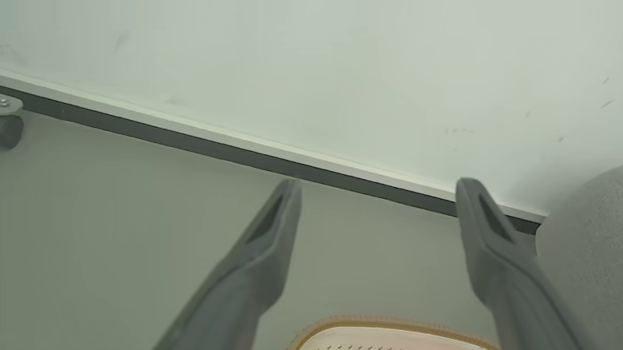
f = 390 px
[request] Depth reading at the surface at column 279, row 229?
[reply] around 99 mm
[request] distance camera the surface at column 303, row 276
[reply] around 622 mm
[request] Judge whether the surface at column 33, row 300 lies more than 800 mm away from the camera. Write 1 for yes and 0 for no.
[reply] 0
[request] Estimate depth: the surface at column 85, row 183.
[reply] around 652 mm
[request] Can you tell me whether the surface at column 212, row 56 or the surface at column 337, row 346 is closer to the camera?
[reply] the surface at column 337, row 346
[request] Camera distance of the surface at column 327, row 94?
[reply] around 644 mm
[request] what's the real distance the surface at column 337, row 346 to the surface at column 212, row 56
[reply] around 461 mm
